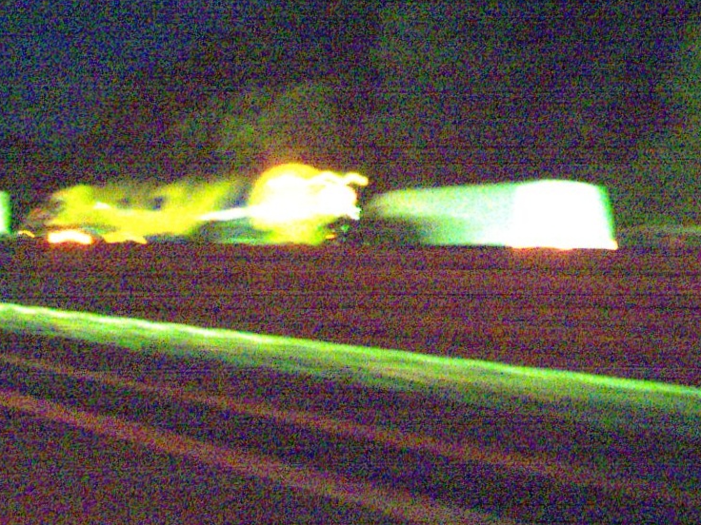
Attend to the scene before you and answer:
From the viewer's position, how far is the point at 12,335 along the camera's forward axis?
12974 mm

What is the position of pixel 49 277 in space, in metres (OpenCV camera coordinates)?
(-3.28, 0.13, 11.28)

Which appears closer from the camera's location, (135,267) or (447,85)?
(135,267)

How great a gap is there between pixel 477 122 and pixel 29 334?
6318cm

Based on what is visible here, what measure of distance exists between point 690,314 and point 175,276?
5.45 m

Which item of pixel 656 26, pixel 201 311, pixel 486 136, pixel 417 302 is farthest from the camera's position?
pixel 486 136

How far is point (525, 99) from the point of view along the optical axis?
6694 cm

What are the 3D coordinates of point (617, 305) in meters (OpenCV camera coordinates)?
(1.60, 0.26, 5.55)

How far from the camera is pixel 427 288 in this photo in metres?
6.80

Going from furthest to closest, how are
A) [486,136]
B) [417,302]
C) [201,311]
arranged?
[486,136], [201,311], [417,302]

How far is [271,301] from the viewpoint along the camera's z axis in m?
8.17

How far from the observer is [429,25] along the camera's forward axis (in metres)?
70.2

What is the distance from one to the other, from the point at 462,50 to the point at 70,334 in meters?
58.9

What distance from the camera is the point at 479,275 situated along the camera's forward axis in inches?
247

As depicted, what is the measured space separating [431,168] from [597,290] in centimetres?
6689

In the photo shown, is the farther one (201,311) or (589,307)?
(201,311)

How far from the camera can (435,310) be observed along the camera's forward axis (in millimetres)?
6683

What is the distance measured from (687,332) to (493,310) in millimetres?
1448

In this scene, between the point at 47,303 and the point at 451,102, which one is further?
the point at 451,102

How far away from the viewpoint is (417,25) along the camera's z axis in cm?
6882

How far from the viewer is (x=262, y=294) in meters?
8.18

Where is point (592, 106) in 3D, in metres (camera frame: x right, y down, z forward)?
(17.09, -10.66, 64.74)

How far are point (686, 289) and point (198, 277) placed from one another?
510 centimetres
